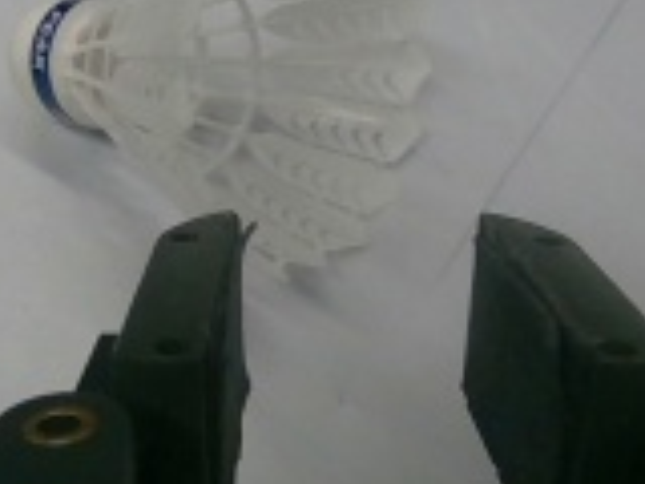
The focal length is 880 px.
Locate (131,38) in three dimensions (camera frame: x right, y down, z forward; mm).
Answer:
(-34, -36, 157)

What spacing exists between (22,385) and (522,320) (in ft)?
0.334

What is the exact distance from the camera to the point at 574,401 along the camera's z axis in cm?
7.6

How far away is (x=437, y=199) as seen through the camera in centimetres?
16.6

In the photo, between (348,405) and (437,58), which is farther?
(437,58)

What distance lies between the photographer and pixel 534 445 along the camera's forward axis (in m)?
0.083

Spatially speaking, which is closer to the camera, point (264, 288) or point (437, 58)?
point (264, 288)

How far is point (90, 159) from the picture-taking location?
0.596ft

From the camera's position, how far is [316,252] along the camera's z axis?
16.2 centimetres

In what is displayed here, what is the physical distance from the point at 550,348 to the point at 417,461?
0.066 m

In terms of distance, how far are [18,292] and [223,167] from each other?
0.155ft

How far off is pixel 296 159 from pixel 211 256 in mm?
69

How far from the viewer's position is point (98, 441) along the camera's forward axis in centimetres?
6.8

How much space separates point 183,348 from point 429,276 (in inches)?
3.41

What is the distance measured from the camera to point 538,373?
0.272ft

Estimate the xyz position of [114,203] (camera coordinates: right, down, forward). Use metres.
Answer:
(-0.042, -0.008, 0.175)

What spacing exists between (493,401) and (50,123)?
5.06 inches

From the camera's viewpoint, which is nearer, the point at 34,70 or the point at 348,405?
the point at 348,405

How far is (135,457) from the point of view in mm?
68

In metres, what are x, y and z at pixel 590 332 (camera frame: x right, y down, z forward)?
(0.024, 0.008, 0.078)

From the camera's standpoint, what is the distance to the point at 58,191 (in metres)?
0.178
